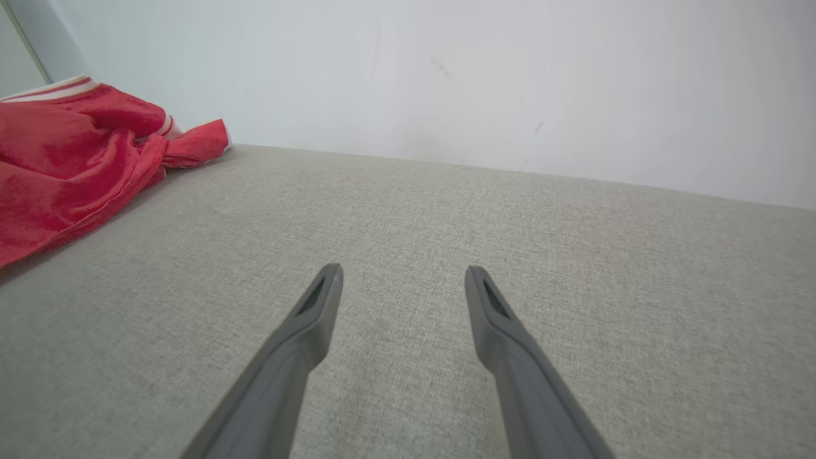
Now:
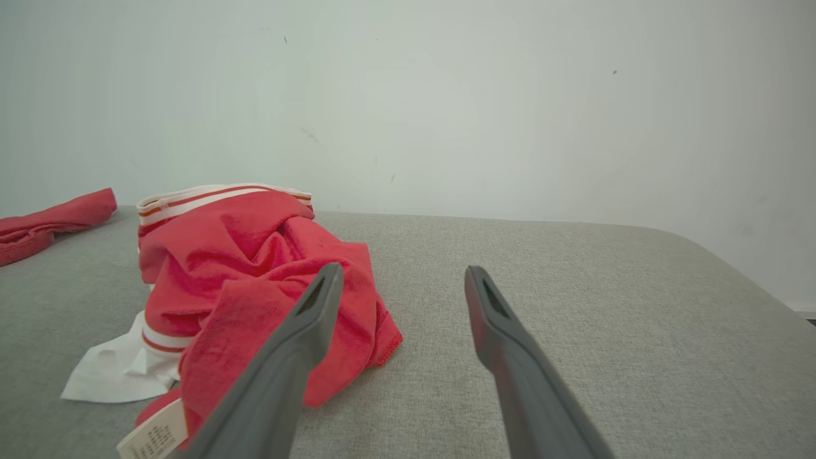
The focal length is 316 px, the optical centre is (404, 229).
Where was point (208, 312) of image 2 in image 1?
hidden
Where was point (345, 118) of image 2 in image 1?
[489, 43]
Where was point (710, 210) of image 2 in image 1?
out of view
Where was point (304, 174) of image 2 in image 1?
[426, 118]
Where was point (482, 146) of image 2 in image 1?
[693, 86]
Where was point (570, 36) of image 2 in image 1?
out of view
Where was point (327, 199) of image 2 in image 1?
[449, 151]
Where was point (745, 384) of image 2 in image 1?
out of view
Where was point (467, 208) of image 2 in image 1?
[644, 176]
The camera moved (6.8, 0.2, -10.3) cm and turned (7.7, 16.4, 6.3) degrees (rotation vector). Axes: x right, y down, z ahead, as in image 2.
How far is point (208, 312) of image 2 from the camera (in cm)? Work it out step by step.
Same point in image 1: hidden, so can't triangulate
Depth by eye ≈ 17.8 cm
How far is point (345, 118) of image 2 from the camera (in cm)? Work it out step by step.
Same point in image 1: (489, 43)
Lens distortion: small
Corrected for the turn = (489, 43) rotated by (-7.7, -16.4, -6.3) degrees = (378, 98)
Parallax in x = 378 - 345 = 33 px
Pixels from centre = 378 - 404 = -26 px
Depth = (focal length * move right - pixels from centre * move ahead) / parallax = (316 * 6.8 - (-26) * (-10.3)) / 33 = (2148.8 - 267.8) / 33 = 1881 / 33 = 57.0 cm
